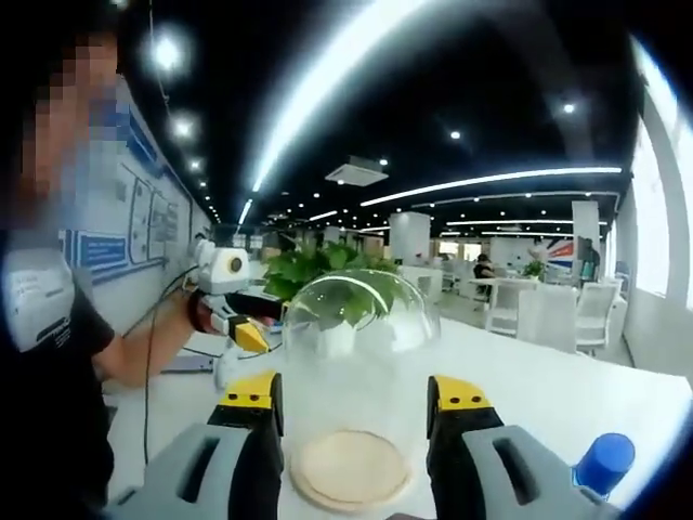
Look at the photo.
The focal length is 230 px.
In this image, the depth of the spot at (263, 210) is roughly 542.2 cm.
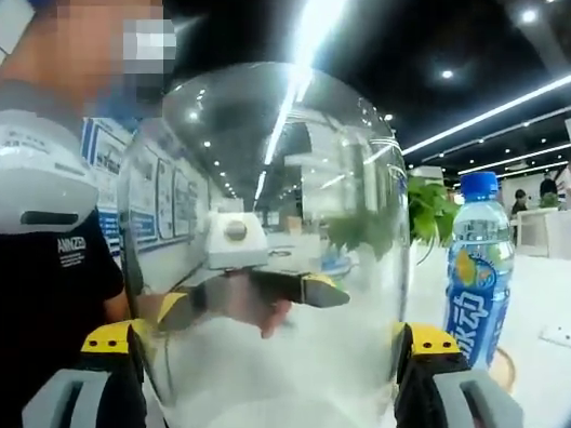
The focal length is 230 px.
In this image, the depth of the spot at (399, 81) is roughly 245.4 cm.
